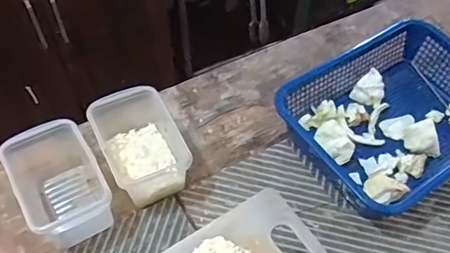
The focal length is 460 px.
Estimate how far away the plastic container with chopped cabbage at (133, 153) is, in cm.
67.5
